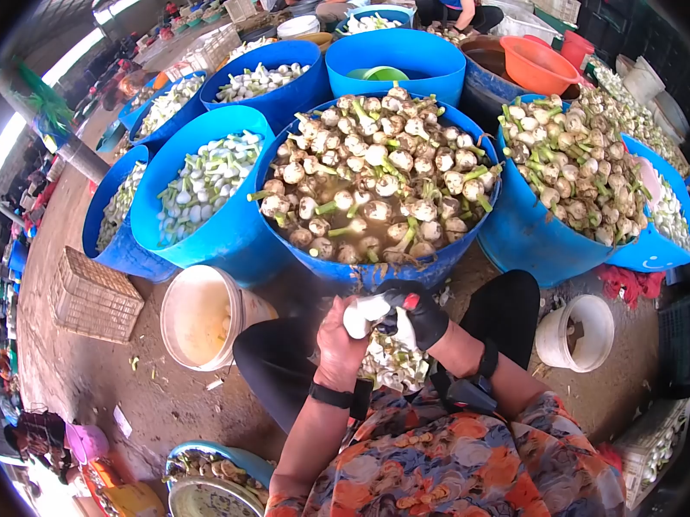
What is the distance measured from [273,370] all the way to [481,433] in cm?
34.5

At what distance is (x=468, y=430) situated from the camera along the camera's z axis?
0.250 m

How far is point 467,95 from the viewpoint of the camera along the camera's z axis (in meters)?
0.828

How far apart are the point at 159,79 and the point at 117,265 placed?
47.49 inches

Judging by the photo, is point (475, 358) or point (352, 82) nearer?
point (475, 358)

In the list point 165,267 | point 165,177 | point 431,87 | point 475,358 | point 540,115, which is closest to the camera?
point 475,358

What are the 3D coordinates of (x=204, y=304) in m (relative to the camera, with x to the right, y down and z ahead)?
(-0.469, 0.151, 0.783)

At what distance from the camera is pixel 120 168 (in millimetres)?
869

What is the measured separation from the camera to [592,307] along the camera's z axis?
546mm

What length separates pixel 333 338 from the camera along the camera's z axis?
357 millimetres

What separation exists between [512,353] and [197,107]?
1.417 metres

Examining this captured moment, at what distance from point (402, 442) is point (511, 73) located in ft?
3.890

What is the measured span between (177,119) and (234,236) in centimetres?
73.4

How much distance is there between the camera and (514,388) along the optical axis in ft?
0.891

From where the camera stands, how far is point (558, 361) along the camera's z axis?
0.545m

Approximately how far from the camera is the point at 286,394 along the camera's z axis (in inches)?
16.11

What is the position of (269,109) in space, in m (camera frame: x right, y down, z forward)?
(-0.256, -0.507, 0.768)

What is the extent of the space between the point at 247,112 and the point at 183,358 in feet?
2.561

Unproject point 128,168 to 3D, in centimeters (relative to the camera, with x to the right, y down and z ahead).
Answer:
(-105.8, -44.2, 91.0)

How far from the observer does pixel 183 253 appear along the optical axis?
596mm

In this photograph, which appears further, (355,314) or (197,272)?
(197,272)

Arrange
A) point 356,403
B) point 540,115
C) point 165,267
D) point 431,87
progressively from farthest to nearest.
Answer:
point 165,267, point 431,87, point 540,115, point 356,403

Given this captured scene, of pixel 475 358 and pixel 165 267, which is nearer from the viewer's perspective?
pixel 475 358
